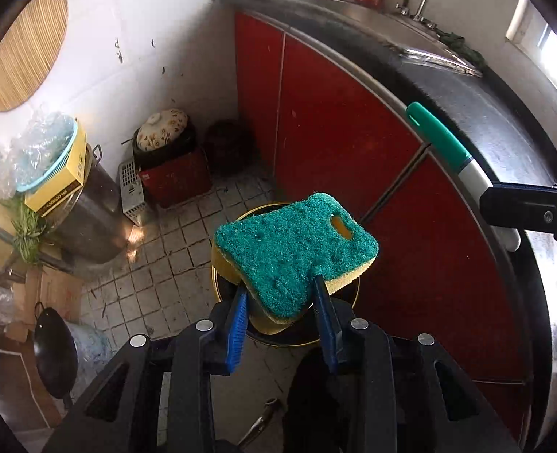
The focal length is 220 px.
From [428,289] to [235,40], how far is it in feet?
3.135

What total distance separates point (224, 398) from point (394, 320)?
0.663 meters

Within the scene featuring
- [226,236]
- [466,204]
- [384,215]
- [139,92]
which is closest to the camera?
[226,236]

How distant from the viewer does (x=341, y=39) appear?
20.8 centimetres

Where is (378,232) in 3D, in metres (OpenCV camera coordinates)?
(0.192, 0.011, 0.402)

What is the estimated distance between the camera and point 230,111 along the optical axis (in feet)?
3.094

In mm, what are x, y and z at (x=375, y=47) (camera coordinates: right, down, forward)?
(124, -229, 198)

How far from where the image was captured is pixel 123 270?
0.809 metres

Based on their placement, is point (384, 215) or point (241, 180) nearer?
point (384, 215)

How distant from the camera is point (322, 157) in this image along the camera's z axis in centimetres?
48.9

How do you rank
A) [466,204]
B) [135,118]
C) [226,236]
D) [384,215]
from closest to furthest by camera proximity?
[226,236] < [466,204] < [384,215] < [135,118]

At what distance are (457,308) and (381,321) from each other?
0.943ft

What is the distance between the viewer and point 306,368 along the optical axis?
652 mm

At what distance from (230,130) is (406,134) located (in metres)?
0.800

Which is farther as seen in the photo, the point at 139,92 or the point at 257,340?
the point at 139,92

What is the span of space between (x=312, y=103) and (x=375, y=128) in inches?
7.06

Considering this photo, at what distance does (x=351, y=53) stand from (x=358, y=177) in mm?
233

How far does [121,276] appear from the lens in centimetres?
79.6

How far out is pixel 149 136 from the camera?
0.674 meters

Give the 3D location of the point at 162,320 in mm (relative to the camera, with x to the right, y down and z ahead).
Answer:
(-457, 368, 744)

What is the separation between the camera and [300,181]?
666mm

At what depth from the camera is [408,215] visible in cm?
30.7

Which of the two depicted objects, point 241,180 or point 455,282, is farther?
point 241,180
